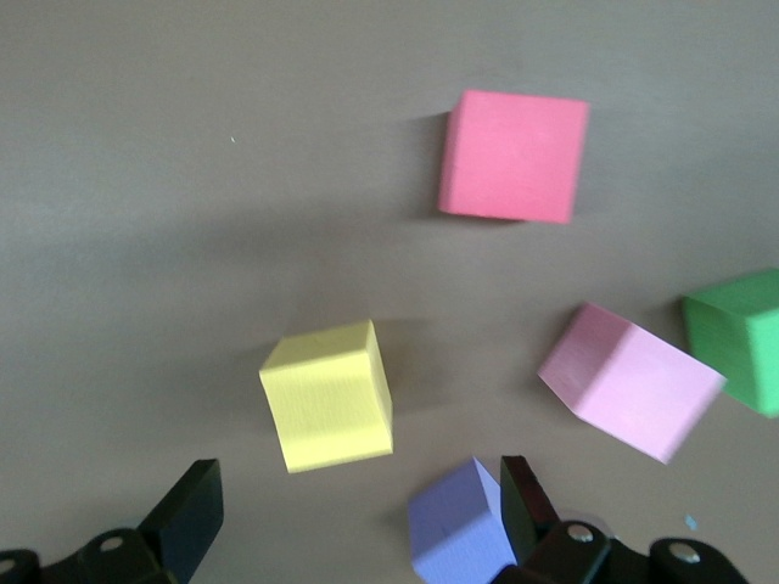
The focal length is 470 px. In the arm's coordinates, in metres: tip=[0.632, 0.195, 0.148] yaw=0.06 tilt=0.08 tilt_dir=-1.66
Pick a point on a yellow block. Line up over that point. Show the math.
Yellow block: at (329, 396)
Spot straight below the gripper: (372, 376)
Gap right in the picture ≈ -0.023 m
Gap up in the picture ≈ -0.010 m
Picture right, in the arm's axes = (cos(yaw), sin(yaw)) = (cos(0.06), sin(0.06)) = (0.998, 0.060)
Picture up, in the arm's axes = (-sin(yaw), cos(yaw)) = (-0.060, 0.998)
Move = gap right × picture right + gap up × picture up = -0.023 × (0.998, 0.060) + (-0.010) × (-0.060, 0.998) = (-0.022, -0.011) m
Target = tip + move = (0.632, 0.195) + (-0.022, -0.011) = (0.610, 0.184) m
Length of the move = √((-0.022)² + (-0.011)²) = 0.025 m
Lined up to begin with (within 0.02 m)? 0.025 ≥ 0.02, so no
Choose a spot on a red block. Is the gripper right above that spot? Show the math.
Red block: at (514, 156)
Spot straight below the gripper: (372, 376)
Gap right in the picture ≈ 0.072 m
Gap up in the picture ≈ 0.111 m
Picture right, in the arm's axes = (cos(yaw), sin(yaw)) = (cos(0.06), sin(0.06)) = (0.998, 0.060)
Picture up, in the arm's axes = (-sin(yaw), cos(yaw)) = (-0.060, 0.998)
Move = gap right × picture right + gap up × picture up = 0.072 × (0.998, 0.060) + 0.111 × (-0.060, 0.998) = (0.065, 0.115) m
Target = tip + move = (0.632, 0.195) + (0.065, 0.115) = (0.697, 0.310) m
Length of the move = √(0.065² + 0.115²) = 0.132 m
Lined up (within 0.02 m)? 0.132 ≥ 0.02, so no
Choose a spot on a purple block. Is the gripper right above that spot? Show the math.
Purple block: at (457, 529)
Spot straight below the gripper: (372, 376)
Gap right in the picture ≈ 0.049 m
Gap up in the picture ≈ -0.104 m
Picture right, in the arm's axes = (cos(yaw), sin(yaw)) = (cos(0.06), sin(0.06)) = (0.998, 0.060)
Picture up, in the arm's axes = (-sin(yaw), cos(yaw)) = (-0.060, 0.998)
Move = gap right × picture right + gap up × picture up = 0.049 × (0.998, 0.060) + (-0.104) × (-0.060, 0.998) = (0.055, -0.101) m
Target = tip + move = (0.632, 0.195) + (0.055, -0.101) = (0.687, 0.094) m
Length of the move = √(0.055² + (-0.101)²) = 0.115 m
Lined up (within 0.02 m)? 0.115 ≥ 0.02, so no
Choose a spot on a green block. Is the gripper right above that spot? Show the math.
Green block: at (737, 338)
Spot straight below the gripper: (372, 376)
Gap right in the picture ≈ 0.208 m
Gap up in the picture ≈ 0.012 m
Picture right, in the arm's axes = (cos(yaw), sin(yaw)) = (cos(0.06), sin(0.06)) = (0.998, 0.060)
Picture up, in the arm's axes = (-sin(yaw), cos(yaw)) = (-0.060, 0.998)
Move = gap right × picture right + gap up × picture up = 0.208 × (0.998, 0.060) + 0.012 × (-0.060, 0.998) = (0.207, 0.024) m
Target = tip + move = (0.632, 0.195) + (0.207, 0.024) = (0.839, 0.219) m
Length of the move = √(0.207² + 0.024²) = 0.208 m
Lined up (within 0.02 m)? 0.208 ≥ 0.02, so no
